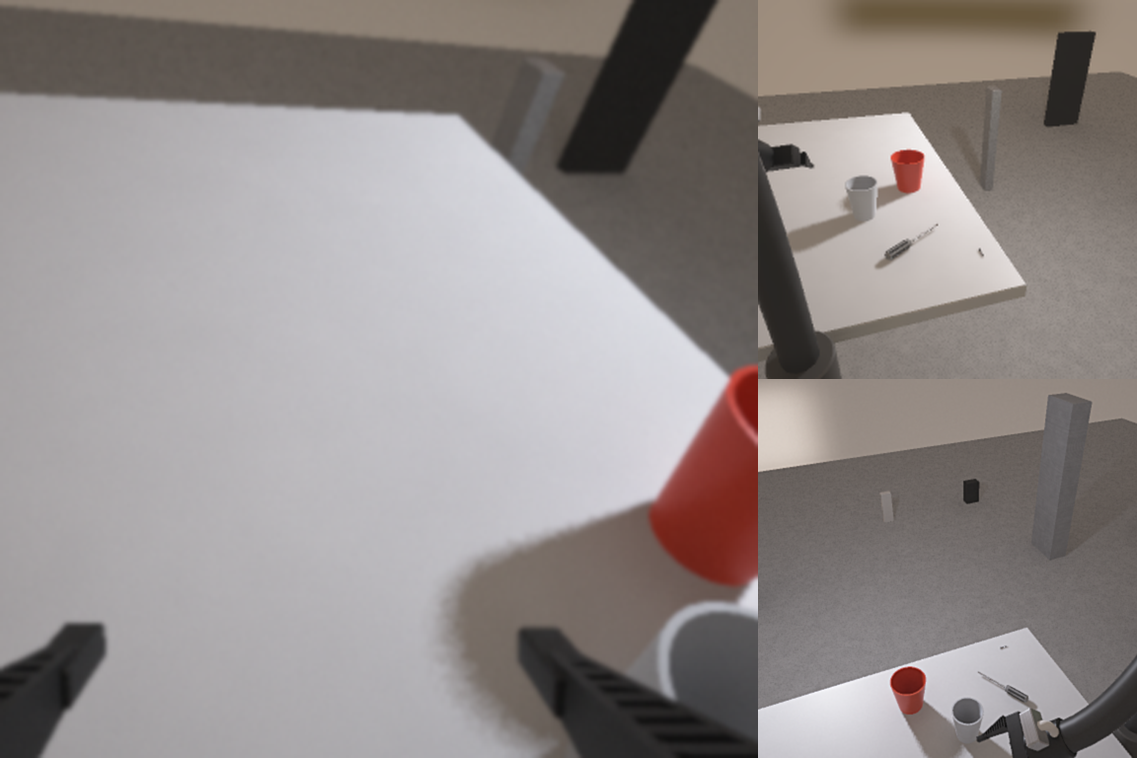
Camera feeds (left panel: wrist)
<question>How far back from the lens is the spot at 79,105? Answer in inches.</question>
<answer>Approximately 22.5 inches.</answer>
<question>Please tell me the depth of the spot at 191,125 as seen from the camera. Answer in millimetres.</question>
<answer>Approximately 591 millimetres.</answer>
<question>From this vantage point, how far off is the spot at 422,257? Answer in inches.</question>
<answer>Approximately 19.9 inches.</answer>
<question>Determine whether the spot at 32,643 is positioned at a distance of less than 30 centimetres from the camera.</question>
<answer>Yes.</answer>
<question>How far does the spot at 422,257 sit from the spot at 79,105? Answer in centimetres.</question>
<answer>Approximately 35.3 centimetres.</answer>
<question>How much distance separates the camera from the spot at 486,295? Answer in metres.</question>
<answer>Approximately 0.486 metres.</answer>
